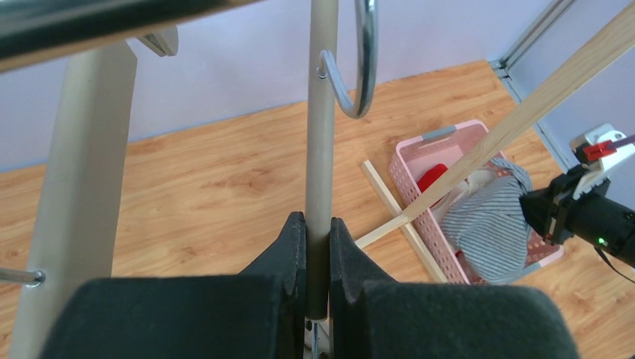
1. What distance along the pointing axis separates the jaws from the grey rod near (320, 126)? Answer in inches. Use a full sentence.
The forward offset of the grey rod near (320, 126) from the gripper's fingertips along the gripper's pointing direction is 0.3in.
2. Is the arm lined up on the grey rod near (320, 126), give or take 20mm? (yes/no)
no
